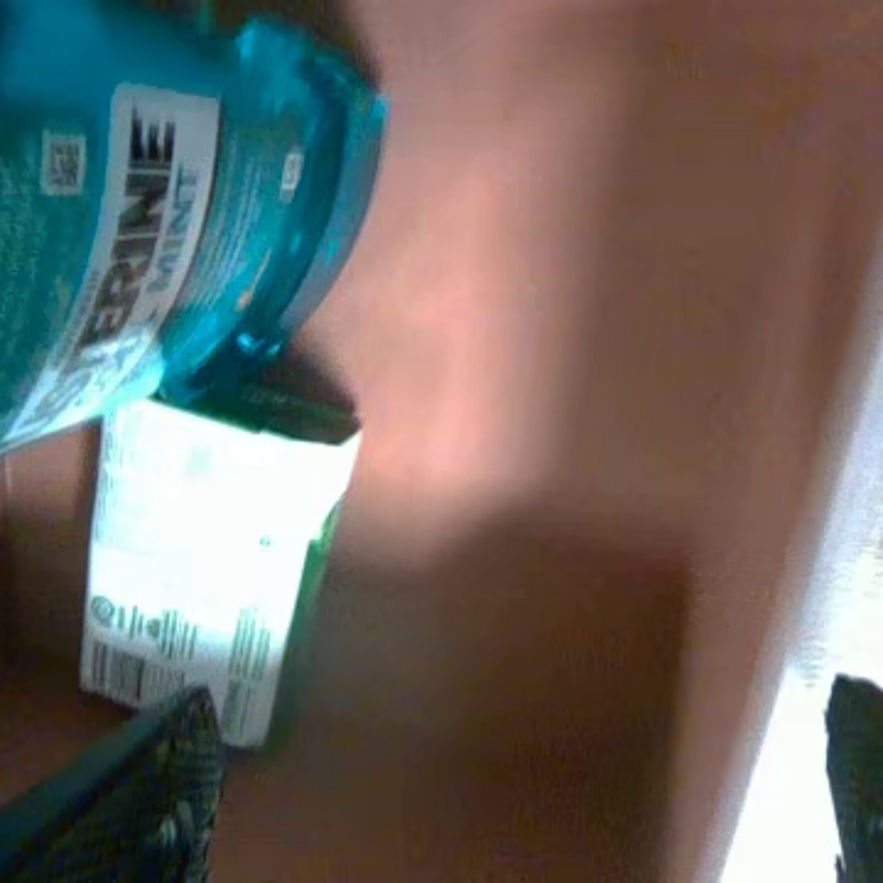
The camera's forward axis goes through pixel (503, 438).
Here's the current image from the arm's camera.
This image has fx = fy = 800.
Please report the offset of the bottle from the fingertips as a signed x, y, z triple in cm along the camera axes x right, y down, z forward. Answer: (-4.6, -6.1, -1.4)
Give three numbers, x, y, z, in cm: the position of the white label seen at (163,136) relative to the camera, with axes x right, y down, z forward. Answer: (-4.2, -3.7, 9.8)
